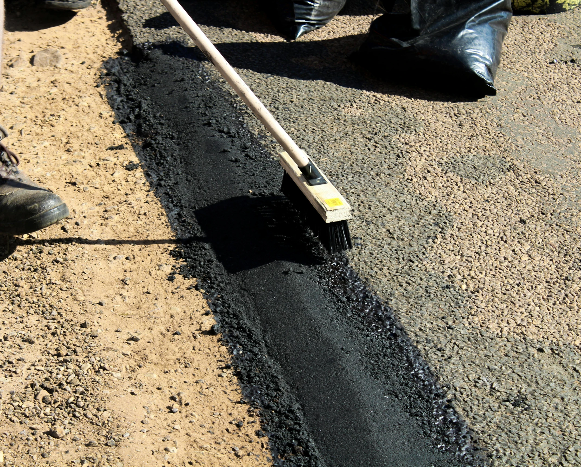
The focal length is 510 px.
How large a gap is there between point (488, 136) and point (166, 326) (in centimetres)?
212

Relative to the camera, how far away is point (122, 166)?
8.74 feet

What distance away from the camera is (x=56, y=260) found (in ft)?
7.17

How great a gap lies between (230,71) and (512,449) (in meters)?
1.74

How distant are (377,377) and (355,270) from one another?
0.51m

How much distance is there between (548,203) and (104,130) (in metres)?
2.39

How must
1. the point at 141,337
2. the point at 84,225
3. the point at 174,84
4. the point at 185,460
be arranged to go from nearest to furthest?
the point at 185,460 → the point at 141,337 → the point at 84,225 → the point at 174,84

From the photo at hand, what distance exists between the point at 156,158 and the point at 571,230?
82.6 inches

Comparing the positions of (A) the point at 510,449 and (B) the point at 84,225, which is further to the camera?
(B) the point at 84,225

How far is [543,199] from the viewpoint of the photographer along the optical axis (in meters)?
2.59

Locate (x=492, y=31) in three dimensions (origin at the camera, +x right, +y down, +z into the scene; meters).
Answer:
(1.28, -1.27, 3.22)

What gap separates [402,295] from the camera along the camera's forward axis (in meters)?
2.10

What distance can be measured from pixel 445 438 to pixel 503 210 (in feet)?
4.15

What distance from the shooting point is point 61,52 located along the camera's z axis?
3367 mm

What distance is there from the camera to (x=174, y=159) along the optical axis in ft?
8.89

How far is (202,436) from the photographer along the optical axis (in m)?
1.68

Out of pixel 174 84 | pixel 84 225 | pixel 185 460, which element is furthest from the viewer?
pixel 174 84

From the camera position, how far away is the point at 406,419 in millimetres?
1722

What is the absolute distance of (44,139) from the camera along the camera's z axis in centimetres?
277

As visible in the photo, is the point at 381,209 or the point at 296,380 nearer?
the point at 296,380

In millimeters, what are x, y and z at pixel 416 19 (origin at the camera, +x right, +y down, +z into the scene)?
(769, -1301, 3117)

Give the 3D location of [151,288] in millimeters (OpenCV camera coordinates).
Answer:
(-574, 229, 2117)

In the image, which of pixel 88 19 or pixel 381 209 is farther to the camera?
pixel 88 19
